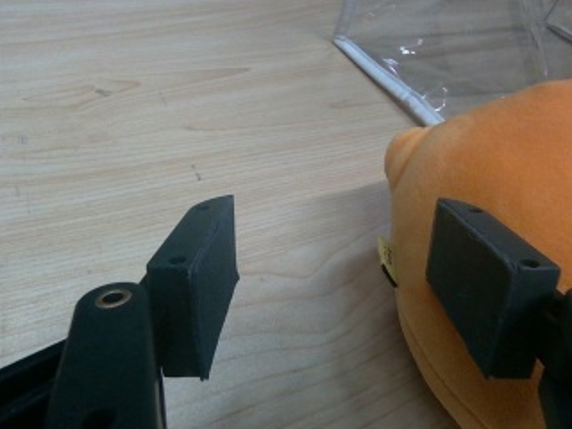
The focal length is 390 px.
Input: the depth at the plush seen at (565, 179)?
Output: 10.4 cm
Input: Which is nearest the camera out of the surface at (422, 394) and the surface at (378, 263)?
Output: the surface at (422, 394)
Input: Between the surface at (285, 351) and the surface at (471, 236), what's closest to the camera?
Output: the surface at (471, 236)
